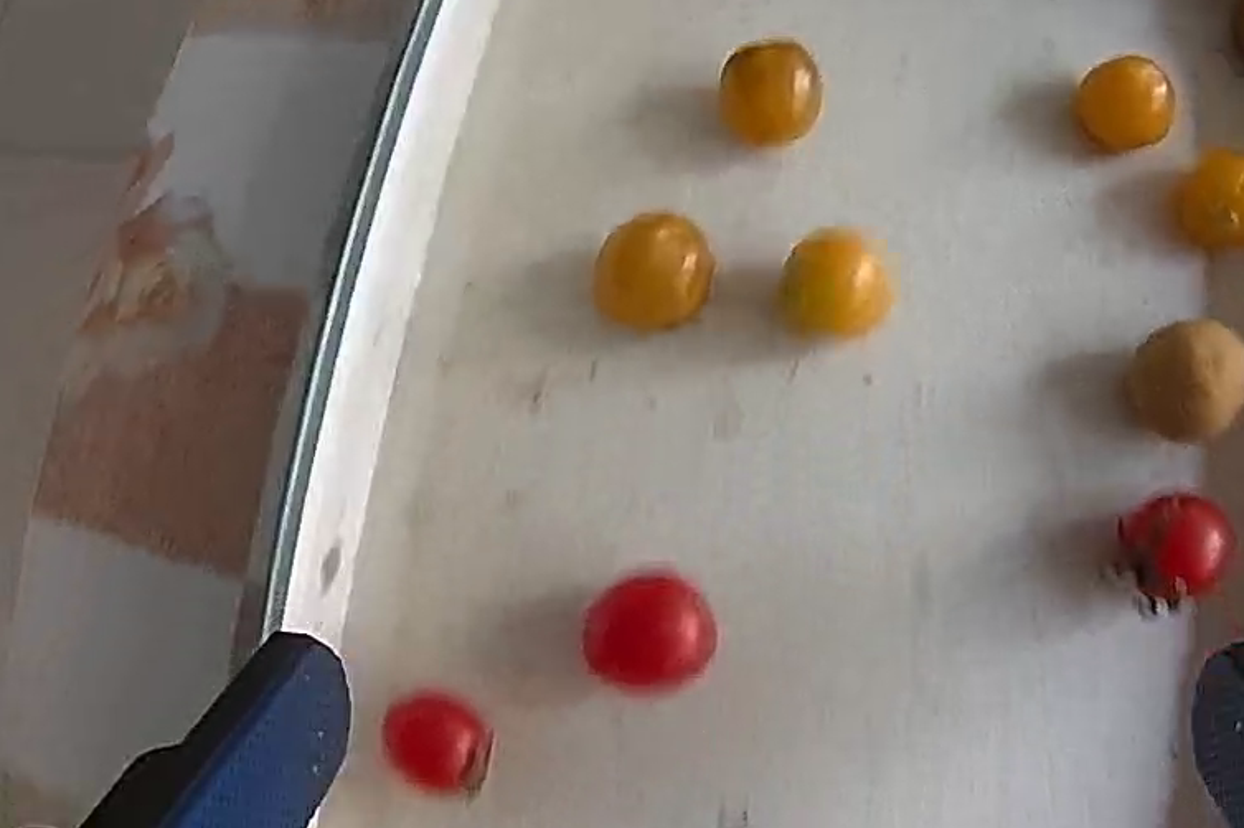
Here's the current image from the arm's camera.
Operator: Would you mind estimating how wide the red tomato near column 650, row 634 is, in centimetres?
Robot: Around 2.3cm.
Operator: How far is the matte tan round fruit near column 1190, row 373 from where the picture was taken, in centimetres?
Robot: Around 18.0cm.
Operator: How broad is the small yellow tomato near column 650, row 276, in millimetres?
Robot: Around 22mm.
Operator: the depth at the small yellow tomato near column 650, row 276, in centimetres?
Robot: Around 18.8cm.
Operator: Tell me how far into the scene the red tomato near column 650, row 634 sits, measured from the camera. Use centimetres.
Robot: Around 16.9cm.
